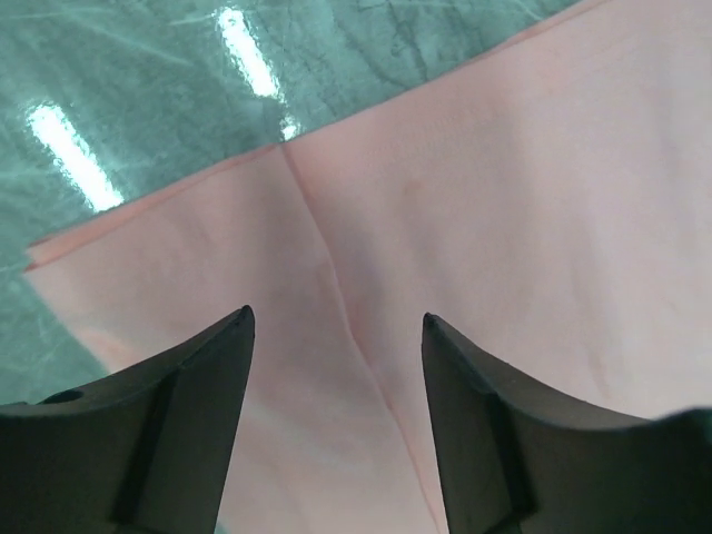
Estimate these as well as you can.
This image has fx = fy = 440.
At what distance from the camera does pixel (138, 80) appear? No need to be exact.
Approx. 16 cm.
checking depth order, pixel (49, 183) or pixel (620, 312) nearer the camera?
Pixel (49, 183).
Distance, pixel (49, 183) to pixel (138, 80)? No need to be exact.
Approx. 5 cm.
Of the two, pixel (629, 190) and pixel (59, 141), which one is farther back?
Pixel (629, 190).
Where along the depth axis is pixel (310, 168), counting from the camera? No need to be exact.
Approx. 19 cm.
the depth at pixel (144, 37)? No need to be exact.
Approx. 16 cm.
